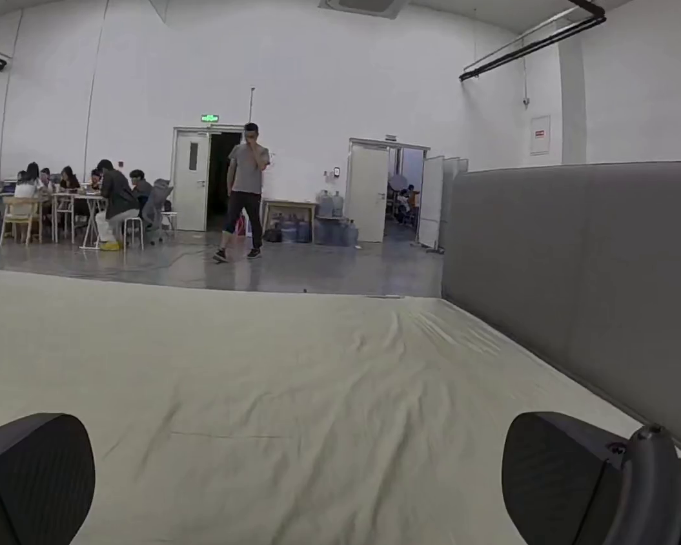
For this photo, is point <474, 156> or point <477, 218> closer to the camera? Point <477, 218>.
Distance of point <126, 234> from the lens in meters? Around 4.39 m.
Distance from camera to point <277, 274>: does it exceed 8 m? no
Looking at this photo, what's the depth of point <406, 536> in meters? Looks like 0.36 m.
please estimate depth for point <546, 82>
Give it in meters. 6.80 m or so.
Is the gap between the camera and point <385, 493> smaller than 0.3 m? no
